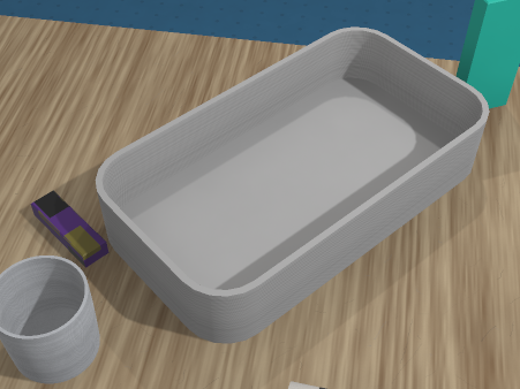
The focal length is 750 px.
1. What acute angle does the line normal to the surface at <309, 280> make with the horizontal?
0 deg
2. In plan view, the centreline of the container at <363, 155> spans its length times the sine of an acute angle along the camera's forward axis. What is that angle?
41 deg
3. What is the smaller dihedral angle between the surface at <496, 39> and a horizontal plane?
90 deg
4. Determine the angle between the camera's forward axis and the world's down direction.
42 deg
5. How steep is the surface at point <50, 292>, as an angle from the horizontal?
88 deg
